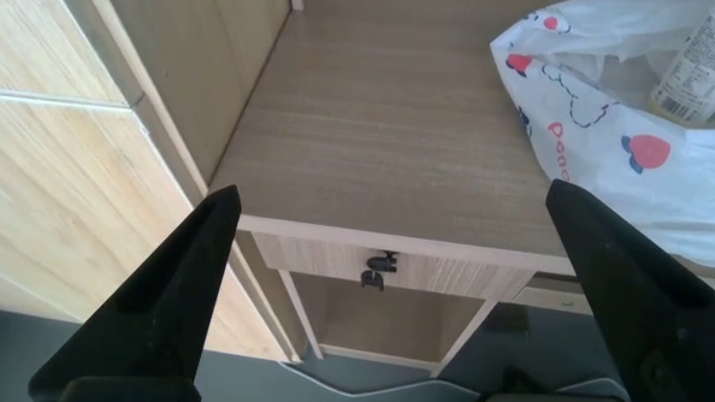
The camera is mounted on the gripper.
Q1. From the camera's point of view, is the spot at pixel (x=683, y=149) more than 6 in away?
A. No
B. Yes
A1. B.

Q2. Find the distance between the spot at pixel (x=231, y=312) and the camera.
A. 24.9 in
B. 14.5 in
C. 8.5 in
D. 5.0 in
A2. A.

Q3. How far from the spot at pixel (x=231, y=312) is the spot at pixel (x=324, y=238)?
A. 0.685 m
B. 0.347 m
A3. B.

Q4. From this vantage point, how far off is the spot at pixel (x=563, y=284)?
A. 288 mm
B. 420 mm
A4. B.

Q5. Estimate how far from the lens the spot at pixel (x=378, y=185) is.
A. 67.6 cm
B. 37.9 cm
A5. B.

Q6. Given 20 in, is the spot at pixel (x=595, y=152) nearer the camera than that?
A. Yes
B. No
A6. A.

